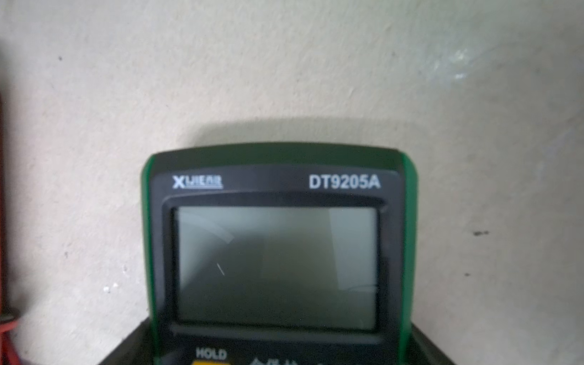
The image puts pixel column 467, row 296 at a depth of 10.3 cm.
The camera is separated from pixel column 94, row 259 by 10.2 cm.
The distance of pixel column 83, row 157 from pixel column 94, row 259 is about 4.3 cm.
